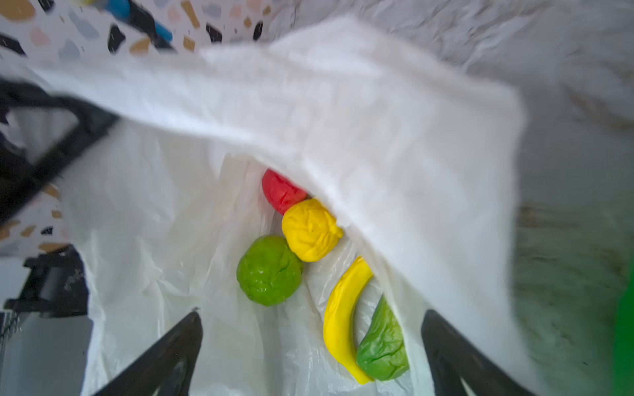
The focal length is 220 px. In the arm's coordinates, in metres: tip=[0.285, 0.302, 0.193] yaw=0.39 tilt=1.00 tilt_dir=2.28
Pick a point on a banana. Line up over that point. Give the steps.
Banana: at (346, 292)
Spot straight below the gripper: (375, 317)
Gap right in the picture: about -0.027 m
Gap up in the picture: about 0.021 m
Picture right, in the arm's axes = (cos(yaw), sin(yaw)) = (cos(0.39), sin(0.39)) = (0.925, 0.380)
Picture up, in the arm's axes = (-sin(yaw), cos(yaw)) = (-0.380, 0.925)
Move = gap right * picture right + gap up * picture up = -0.027 * (0.925, 0.380) + 0.021 * (-0.380, 0.925) = (-0.033, 0.009) m
Target = tip + move = (0.285, 0.302) + (-0.033, 0.009) = (0.252, 0.311) m
Distance to move = sqrt((-0.033)^2 + 0.009^2) = 0.034 m
Lined up before the move (within 0.02 m)? 0.034 >= 0.02, so no
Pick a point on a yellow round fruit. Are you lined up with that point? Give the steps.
Yellow round fruit: at (313, 234)
Spot straight below the gripper: (375, 317)
Gap right in the picture: about -0.052 m
Gap up in the picture: about 0.074 m
Picture right, in the arm's axes = (cos(yaw), sin(yaw)) = (cos(0.39), sin(0.39)) = (0.925, 0.380)
Picture up, in the arm's axes = (-sin(yaw), cos(yaw)) = (-0.380, 0.925)
Move = gap right * picture right + gap up * picture up = -0.052 * (0.925, 0.380) + 0.074 * (-0.380, 0.925) = (-0.076, 0.049) m
Target = tip + move = (0.285, 0.302) + (-0.076, 0.049) = (0.209, 0.351) m
Distance to move = sqrt((-0.076)^2 + 0.049^2) = 0.090 m
Lined up (within 0.02 m)? 0.090 >= 0.02, so no
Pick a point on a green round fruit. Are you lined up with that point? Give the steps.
Green round fruit: at (269, 271)
Spot straight below the gripper: (375, 317)
Gap right in the picture: about -0.104 m
Gap up in the picture: about 0.042 m
Picture right, in the arm's axes = (cos(yaw), sin(yaw)) = (cos(0.39), sin(0.39)) = (0.925, 0.380)
Picture up, in the arm's axes = (-sin(yaw), cos(yaw)) = (-0.380, 0.925)
Move = gap right * picture right + gap up * picture up = -0.104 * (0.925, 0.380) + 0.042 * (-0.380, 0.925) = (-0.112, -0.001) m
Target = tip + move = (0.285, 0.302) + (-0.112, -0.001) = (0.173, 0.301) m
Distance to move = sqrt((-0.112)^2 + (-0.001)^2) = 0.112 m
Lined up (within 0.02 m)? 0.112 >= 0.02, so no
